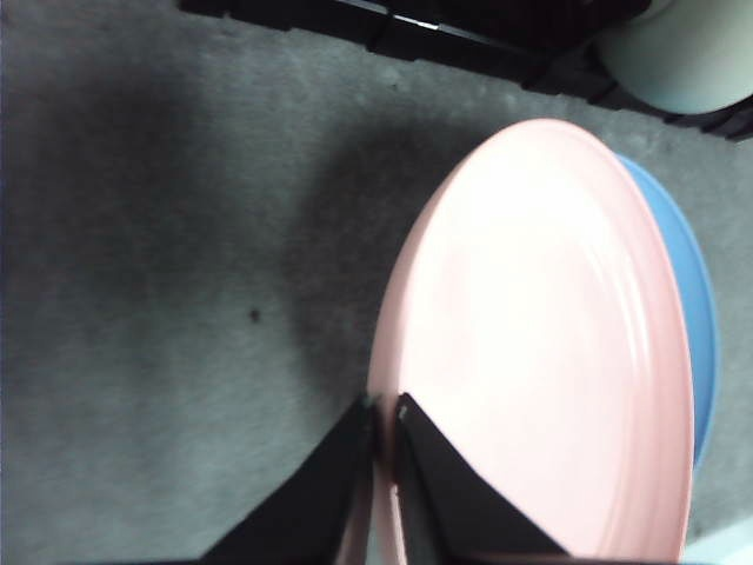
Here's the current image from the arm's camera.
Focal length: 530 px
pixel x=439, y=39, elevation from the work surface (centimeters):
1.6
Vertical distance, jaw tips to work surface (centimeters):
9.1
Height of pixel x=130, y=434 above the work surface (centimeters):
0.0
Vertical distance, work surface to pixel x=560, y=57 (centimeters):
2.8
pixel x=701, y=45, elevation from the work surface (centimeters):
9.5
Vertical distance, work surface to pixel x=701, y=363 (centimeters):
2.2
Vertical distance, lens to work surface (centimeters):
19.7
